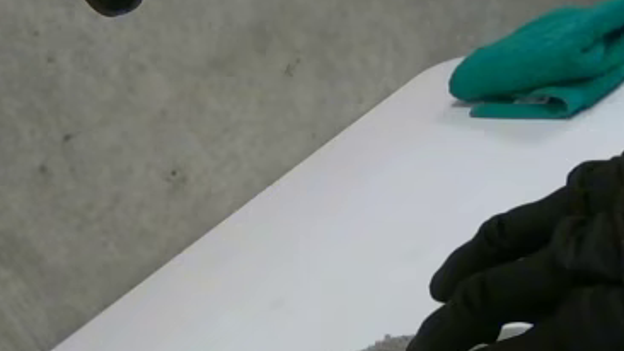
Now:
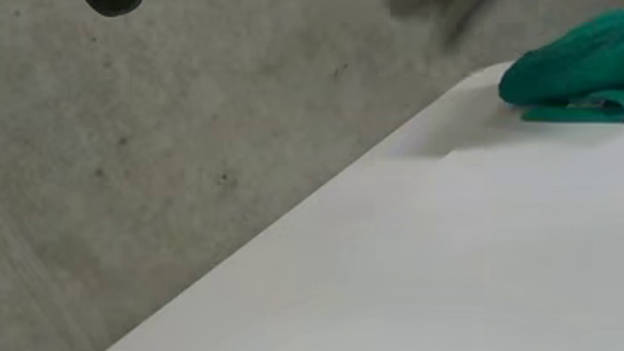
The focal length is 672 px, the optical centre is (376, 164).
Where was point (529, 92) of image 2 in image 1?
[477, 88]
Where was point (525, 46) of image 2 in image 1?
[479, 42]
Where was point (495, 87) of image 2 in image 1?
[445, 83]
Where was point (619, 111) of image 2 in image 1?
[562, 108]
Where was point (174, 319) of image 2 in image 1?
[121, 317]
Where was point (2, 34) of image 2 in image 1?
out of view
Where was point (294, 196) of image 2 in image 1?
[245, 192]
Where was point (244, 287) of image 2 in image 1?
[192, 284]
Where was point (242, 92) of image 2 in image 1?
[192, 88]
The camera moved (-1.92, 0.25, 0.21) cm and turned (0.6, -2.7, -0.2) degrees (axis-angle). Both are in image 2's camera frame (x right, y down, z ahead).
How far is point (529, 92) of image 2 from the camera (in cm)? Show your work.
Same point in image 1: (477, 88)
Lens distortion: small
With the camera's turn undone = (477, 88) rotated by (-0.6, 2.7, 0.2) degrees = (510, 95)
Shift in x = 510 − 529 = -19 px
Pixels from centre = 510 − 376 = 134 px
Depth = (focal length × move right − pixels from centre × move ahead) / shift = (672 × (-1.92) − 134 × 0.21) / (-19) = (-1290.24 − 28.14) / (-19) = -1318.38 / (-19) = 69.4 cm
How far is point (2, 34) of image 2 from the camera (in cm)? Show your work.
Same point in image 1: out of view, so can't triangulate
Depth ≈ 61.6 cm
